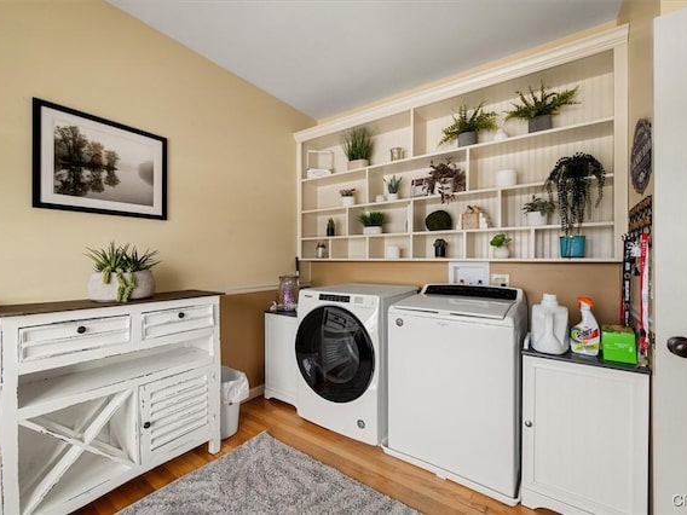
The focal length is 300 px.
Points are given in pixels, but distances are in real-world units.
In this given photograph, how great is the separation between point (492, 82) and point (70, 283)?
2743 mm

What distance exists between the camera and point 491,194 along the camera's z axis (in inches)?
86.0

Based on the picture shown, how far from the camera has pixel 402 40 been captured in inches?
77.7

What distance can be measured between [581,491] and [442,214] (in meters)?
1.67

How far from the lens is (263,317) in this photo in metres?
2.61

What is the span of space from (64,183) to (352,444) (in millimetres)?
2220

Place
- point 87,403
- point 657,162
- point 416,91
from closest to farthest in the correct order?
point 657,162
point 87,403
point 416,91

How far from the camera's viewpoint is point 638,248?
1.36m

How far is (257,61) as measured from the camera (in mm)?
2185

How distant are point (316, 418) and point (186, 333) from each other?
3.49 ft

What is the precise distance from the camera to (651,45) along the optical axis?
3.79ft

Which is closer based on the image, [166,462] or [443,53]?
[166,462]

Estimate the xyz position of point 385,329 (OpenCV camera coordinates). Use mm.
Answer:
(256, 448, 1893)

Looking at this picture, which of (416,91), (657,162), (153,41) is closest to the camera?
(657,162)

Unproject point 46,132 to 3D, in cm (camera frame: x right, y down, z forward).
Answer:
(-148, -62, 145)

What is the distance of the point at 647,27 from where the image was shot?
125cm

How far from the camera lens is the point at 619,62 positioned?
5.60ft

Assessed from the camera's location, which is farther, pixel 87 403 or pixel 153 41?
pixel 153 41

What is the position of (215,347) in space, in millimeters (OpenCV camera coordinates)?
(-774, 545, 1802)

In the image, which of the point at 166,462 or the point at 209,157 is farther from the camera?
the point at 209,157

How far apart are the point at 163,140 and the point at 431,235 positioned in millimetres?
2019

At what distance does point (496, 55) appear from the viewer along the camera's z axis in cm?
217

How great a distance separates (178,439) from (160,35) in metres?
2.46
